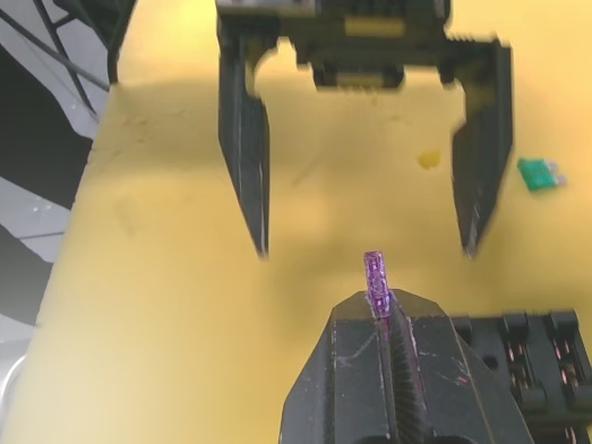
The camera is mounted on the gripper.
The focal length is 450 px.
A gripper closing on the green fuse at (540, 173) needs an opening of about 0.02 metres.
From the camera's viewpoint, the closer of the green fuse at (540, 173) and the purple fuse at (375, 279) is the purple fuse.
